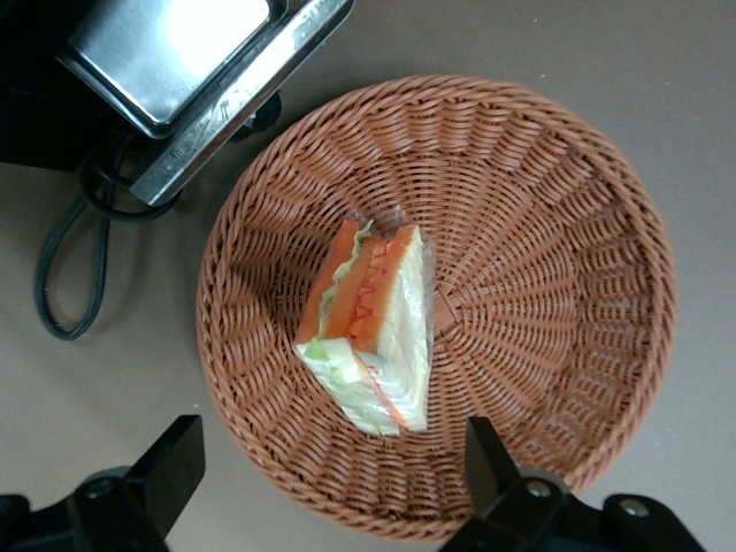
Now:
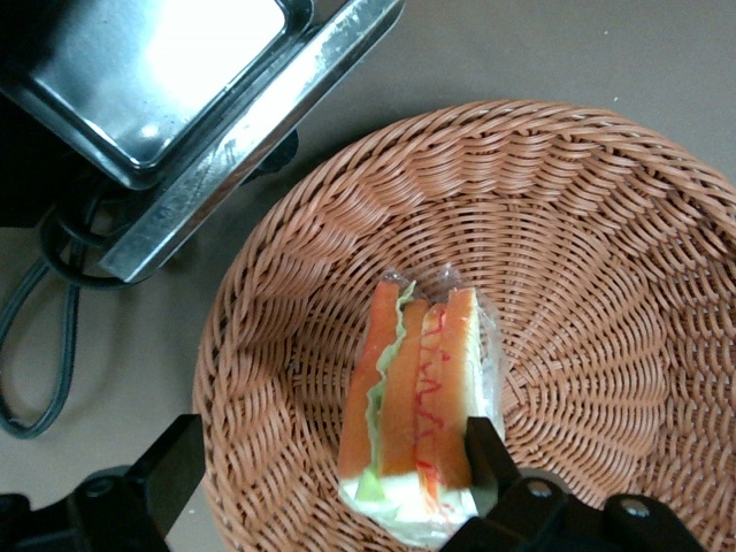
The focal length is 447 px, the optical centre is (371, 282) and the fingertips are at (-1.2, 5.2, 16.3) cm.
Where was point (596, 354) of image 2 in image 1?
[517, 283]
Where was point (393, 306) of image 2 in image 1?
[353, 237]
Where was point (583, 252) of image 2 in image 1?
[510, 200]
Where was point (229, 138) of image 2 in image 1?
[223, 100]
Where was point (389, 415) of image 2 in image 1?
[336, 307]
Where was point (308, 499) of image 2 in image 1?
[287, 394]
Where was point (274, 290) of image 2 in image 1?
[259, 221]
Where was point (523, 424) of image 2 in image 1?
[458, 339]
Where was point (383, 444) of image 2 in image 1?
[328, 323]
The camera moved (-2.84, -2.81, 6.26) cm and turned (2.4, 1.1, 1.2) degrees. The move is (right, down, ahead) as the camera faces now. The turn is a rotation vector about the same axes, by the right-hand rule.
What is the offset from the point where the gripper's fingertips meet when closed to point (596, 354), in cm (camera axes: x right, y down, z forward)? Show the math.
In image 1: (517, 283)
Lens distortion: small
With the camera's turn undone = (517, 283) rotated by (-2.4, -1.1, -1.2) degrees = (508, 299)
Shift in x = 508 − 596 = -88 px
Pixels from centre = 508 − 371 = 137 px
Depth = (focal length × move right − pixels from centre × move ahead) ÷ shift = (447 × (-2.84) − 137 × 6.26) ÷ (-88) = (-1269.48 − 857.62) ÷ (-88) = -2127.1 ÷ (-88) = 24.2 cm
Right of the camera ≈ 12.3 cm
Down from the camera ≈ 4.0 cm
Offset = (right, down, depth) − fingertips = (12.3, 4.0, 24.2) − (-1.2, 5.2, 16.3) = (13.5, -1.2, 7.9) cm
Between the fingers? no
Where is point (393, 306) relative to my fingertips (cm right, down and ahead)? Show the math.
In image 1: (353, 237)
Lens distortion: small
With the camera's turn undone = (353, 237) rotated by (-2.4, -1.1, -1.2) degrees = (344, 256)
Shift in y = 256 − 306 = -50 px
Pixels from centre = 256 − 282 = -26 px
Depth = (focal length × move down − pixels from centre × move ahead) ÷ shift = (447 × (-2.81) − (-26) × 6.26) ÷ (-50) = (-1256.07 − (-162.76)) ÷ (-50) = -1093.31 ÷ (-50) = 21.9 cm
Right of the camera = (x − centre x) × depth ÷ focal length = (393 − 371) × 21.9 ÷ 447 = 1.1 cm
Down from the camera = (y − centre y) × depth ÷ focal length = (306 − 282) × 21.9 ÷ 447 = 1.2 cm
Offset = (right, down, depth) − fingertips = (1.1, 1.2, 21.9) − (-1.2, 5.2, 16.3) = (2.3, -4.0, 5.6) cm
Between the fingers? no
